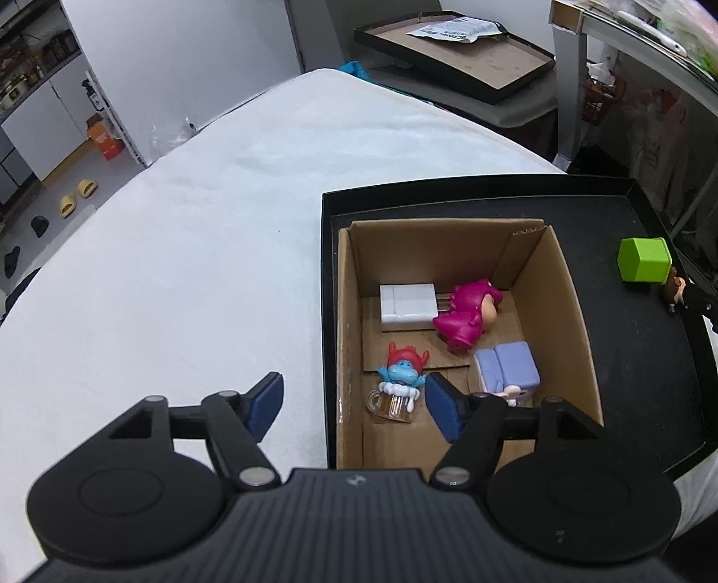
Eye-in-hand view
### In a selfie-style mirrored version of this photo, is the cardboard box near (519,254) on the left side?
Yes

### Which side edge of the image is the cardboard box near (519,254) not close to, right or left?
Left

